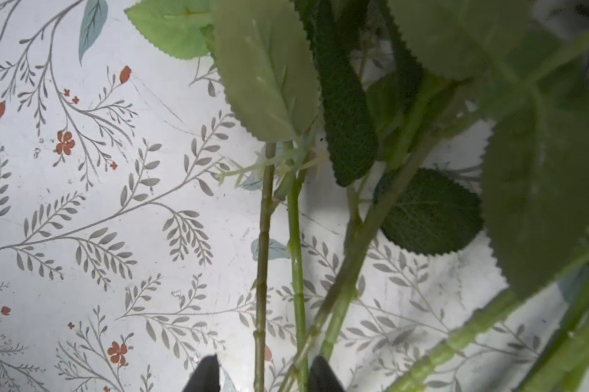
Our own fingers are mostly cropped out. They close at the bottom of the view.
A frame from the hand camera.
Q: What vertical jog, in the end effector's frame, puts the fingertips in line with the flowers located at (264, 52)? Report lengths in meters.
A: 0.084 m up
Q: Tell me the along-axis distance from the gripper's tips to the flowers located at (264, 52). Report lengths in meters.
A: 0.034 m
